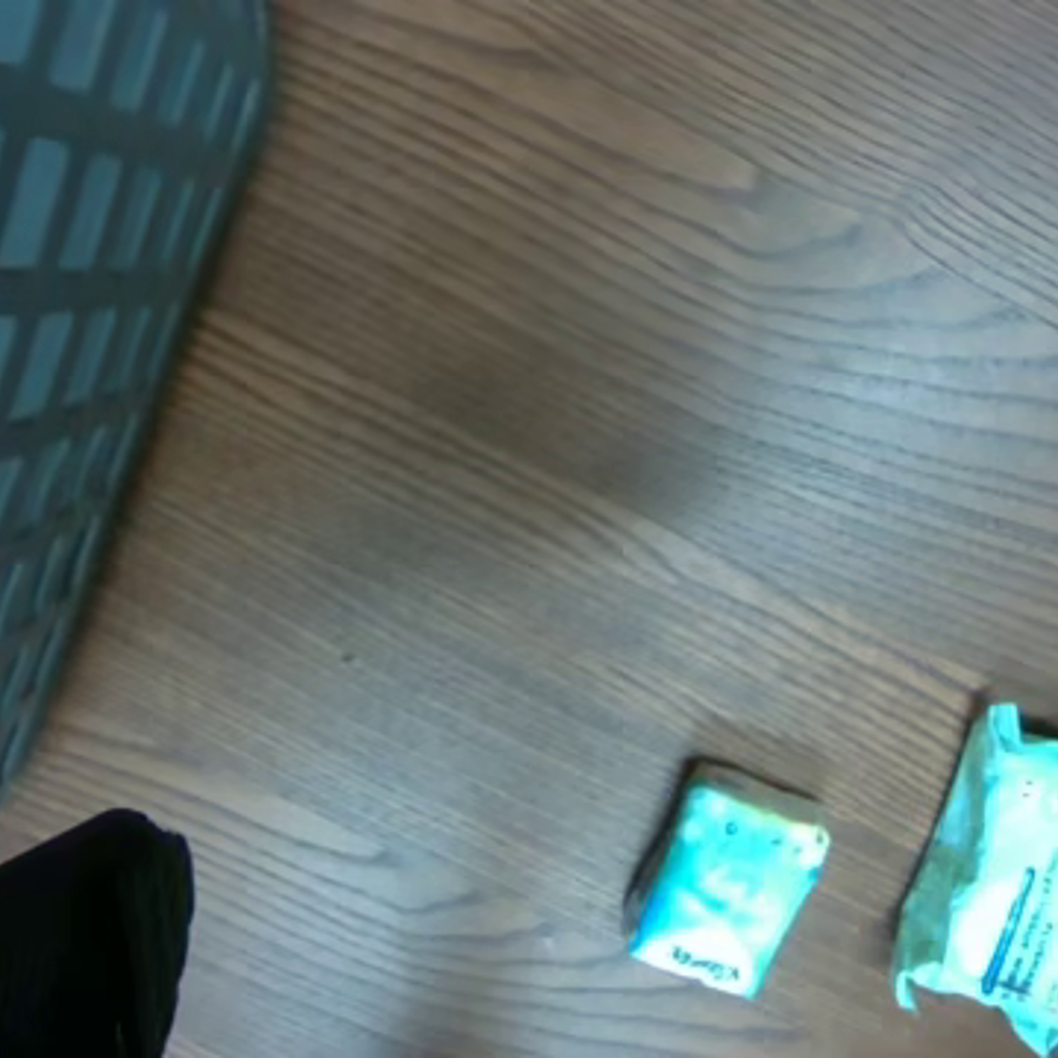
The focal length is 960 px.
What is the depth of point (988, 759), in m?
0.338
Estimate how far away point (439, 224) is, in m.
0.317
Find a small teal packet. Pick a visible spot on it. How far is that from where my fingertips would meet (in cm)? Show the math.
Where the fingertips would meet: at (618, 869), depth ≈ 9.5 cm
Small teal packet: at (730, 868), depth ≈ 33.7 cm
Forward = object depth - fingertip depth = 33.7 - 9.5 = 24.2 cm
Right of the fingertips ≈ 3.7 cm
Down from the fingertips ≈ 8.6 cm
Total distance = sqrt(forward^2 + right^2 + down^2) = sqrt(24.2^2 + 3.7^2 + 8.6^2) = 25.9 cm
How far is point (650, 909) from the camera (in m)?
0.344
